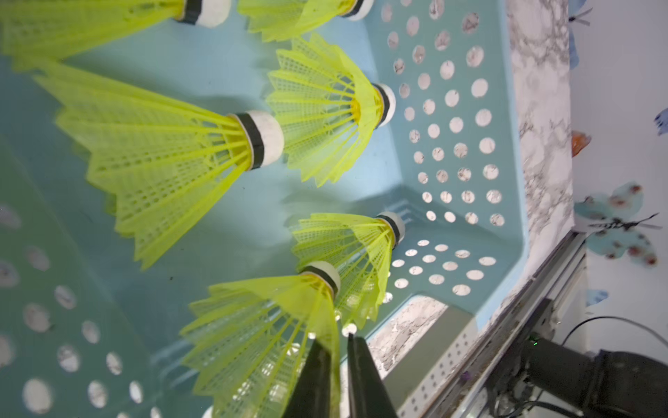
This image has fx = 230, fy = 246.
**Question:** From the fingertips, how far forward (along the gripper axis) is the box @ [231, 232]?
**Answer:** Approximately 0.049 m.

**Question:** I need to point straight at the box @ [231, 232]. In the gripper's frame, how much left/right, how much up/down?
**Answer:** Go 0.058 m left and 0.021 m up.

